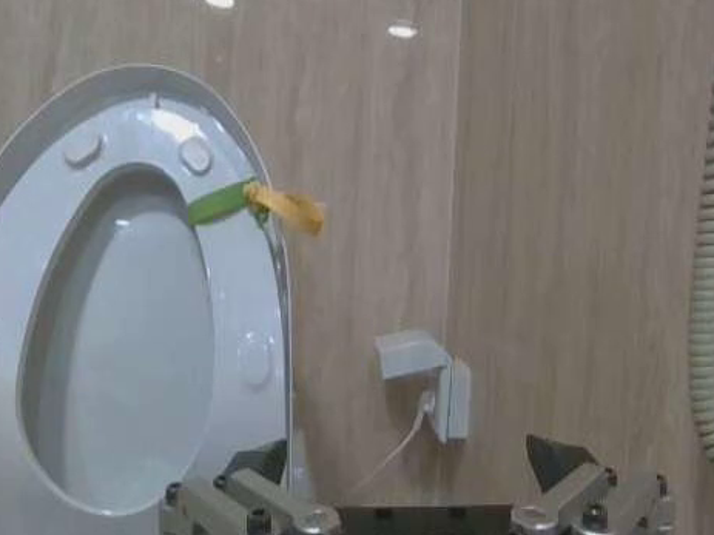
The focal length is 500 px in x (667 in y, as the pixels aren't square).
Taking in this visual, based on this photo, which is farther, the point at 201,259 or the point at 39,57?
the point at 39,57

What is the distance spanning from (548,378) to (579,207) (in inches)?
6.17

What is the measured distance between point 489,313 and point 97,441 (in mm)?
553

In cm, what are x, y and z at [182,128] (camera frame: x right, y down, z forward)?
(-21.5, -12.8, 64.3)

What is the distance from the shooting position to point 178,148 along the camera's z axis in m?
0.632

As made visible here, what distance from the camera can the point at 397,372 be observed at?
840 millimetres

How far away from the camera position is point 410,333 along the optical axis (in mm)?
926

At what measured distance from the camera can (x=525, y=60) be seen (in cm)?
68.3

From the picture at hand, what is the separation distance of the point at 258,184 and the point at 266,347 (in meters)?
0.146

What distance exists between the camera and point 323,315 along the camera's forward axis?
3.148ft

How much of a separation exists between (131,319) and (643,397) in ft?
1.888

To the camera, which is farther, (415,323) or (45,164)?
(415,323)

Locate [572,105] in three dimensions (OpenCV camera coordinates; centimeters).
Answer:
(24.5, -13.7, 55.7)

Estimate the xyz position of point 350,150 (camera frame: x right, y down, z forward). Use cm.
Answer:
(-0.9, -16.4, 95.1)

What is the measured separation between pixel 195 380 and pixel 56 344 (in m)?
0.157

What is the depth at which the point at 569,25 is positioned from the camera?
1.871 ft

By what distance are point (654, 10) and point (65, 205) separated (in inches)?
25.06

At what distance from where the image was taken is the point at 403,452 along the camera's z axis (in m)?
0.983

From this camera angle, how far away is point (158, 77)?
0.662 m

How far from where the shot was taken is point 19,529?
55.2 centimetres

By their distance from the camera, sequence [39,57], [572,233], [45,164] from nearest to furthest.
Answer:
[572,233] → [45,164] → [39,57]

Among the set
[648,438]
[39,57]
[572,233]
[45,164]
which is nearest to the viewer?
[648,438]

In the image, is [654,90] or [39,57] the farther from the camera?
[39,57]
